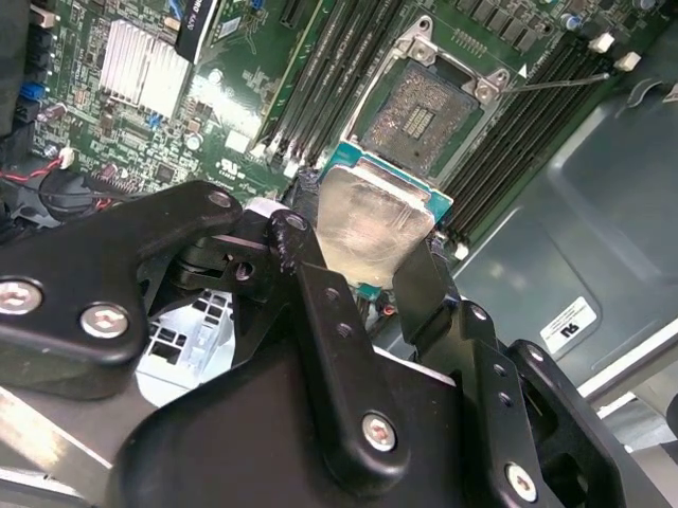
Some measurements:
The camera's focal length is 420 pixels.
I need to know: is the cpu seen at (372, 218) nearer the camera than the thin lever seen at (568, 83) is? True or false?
true
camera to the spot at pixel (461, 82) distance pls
around 9.7 in
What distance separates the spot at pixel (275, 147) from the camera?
around 10.6 in
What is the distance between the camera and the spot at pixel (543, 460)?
around 3.8 in
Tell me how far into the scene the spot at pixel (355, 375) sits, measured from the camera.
around 2.7 in
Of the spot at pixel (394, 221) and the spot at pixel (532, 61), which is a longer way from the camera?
the spot at pixel (532, 61)
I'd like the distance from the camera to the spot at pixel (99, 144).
around 10.9 in
